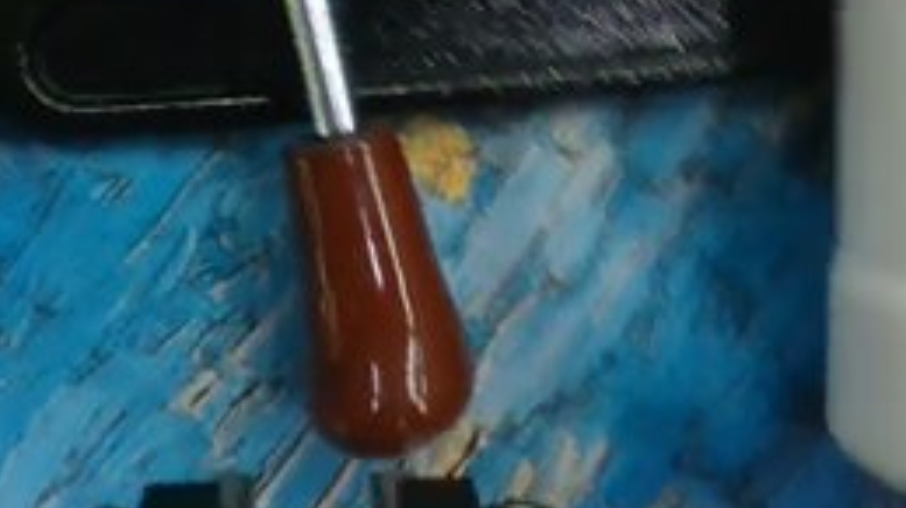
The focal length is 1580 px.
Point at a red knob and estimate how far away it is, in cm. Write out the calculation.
Pixel: (390, 362)
Opposite edges: (368, 131), (397, 452)
Span in pixels = sqrt((397 - 368)^2 + (452 - 131)^2) = 322 px
True span: about 7.3 cm
Depth = focal length * true span / span in pixels = 1580 * 7.3 / 322 = 35.8 cm
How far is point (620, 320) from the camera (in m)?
0.399
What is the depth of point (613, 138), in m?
0.406
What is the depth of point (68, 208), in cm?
40.1
